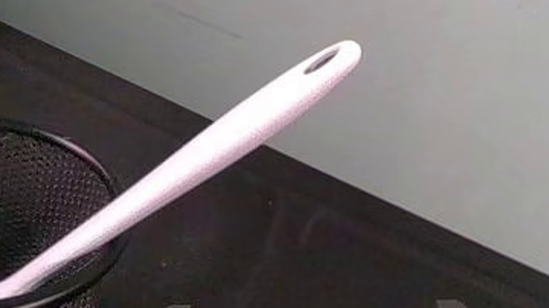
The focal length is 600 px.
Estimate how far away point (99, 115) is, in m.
0.407
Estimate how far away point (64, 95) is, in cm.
41.5
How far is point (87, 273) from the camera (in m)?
0.165
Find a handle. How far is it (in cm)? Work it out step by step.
Pixel: (284, 99)
Edge pixels: (166, 159), (188, 190)
Apparent size = sqrt((188 - 166)^2 + (190 - 159)^2) = 38 px
True size: about 1.1 cm
Distance = focal length * true size / apparent size = 600 * 1.1 / 38 = 17.4 cm
